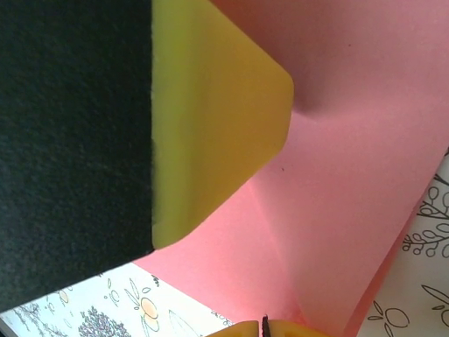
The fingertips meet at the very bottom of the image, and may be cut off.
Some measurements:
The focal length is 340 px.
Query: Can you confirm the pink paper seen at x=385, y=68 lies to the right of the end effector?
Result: yes
